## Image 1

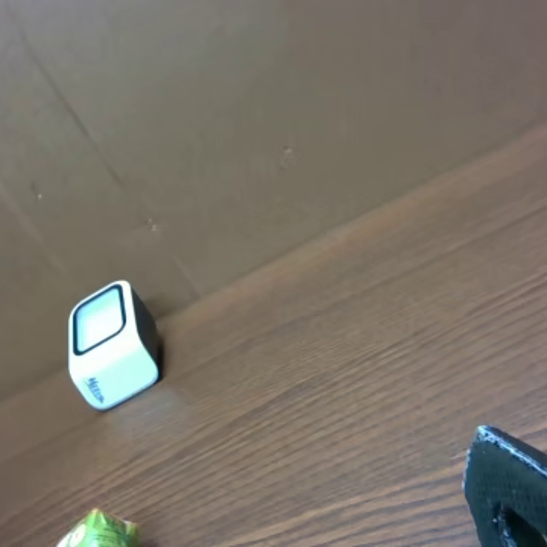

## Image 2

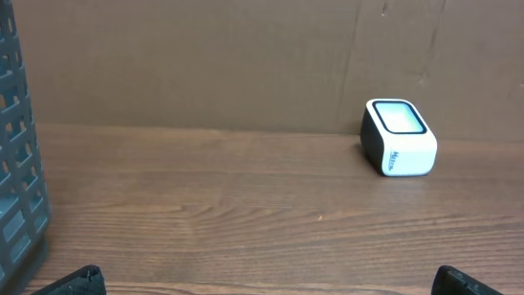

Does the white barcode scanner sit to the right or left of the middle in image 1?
Left.
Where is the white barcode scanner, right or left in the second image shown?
Right.
